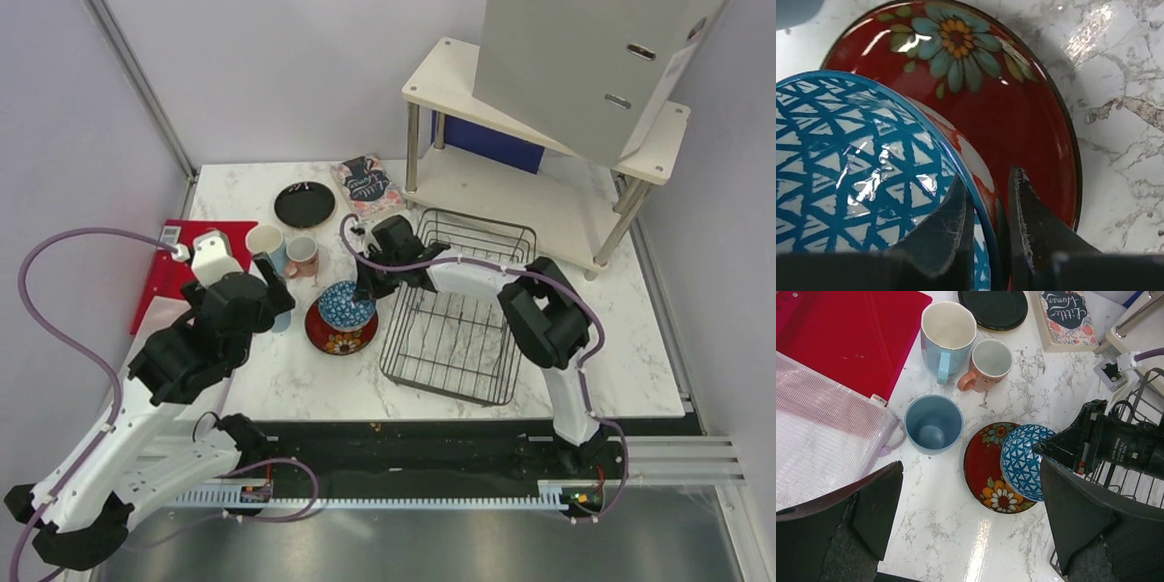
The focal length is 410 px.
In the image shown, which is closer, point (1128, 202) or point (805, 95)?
point (805, 95)

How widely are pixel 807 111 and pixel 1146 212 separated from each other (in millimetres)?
139

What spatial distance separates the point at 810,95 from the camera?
5.62 inches

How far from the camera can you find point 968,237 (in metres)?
0.089

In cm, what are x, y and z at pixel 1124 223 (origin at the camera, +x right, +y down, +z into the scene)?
(6.6, 3.3, 17.1)

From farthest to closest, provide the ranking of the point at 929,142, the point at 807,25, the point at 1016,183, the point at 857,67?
the point at 807,25 > the point at 857,67 > the point at 929,142 > the point at 1016,183

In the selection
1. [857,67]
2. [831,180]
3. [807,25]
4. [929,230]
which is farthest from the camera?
[807,25]

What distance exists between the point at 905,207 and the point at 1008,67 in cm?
7.4

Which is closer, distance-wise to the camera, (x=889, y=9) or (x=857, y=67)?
(x=889, y=9)

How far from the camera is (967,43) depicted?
0.179 m

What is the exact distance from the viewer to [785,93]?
139 mm

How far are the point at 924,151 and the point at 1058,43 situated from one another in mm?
73

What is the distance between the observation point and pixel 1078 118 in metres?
0.172

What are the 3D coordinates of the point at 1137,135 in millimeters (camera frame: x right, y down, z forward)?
(68, -4, 160)

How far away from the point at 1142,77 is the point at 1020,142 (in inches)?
2.28

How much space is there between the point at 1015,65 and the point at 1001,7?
0.107 feet

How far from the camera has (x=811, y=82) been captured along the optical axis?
0.133 metres

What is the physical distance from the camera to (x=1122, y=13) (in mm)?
153

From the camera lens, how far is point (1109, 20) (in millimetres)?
157

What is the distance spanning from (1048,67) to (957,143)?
0.233 feet

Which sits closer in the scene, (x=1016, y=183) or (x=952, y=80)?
(x=1016, y=183)

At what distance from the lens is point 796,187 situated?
17.2 cm

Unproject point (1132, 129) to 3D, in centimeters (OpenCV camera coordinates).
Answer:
(6.6, -0.7, 16.1)
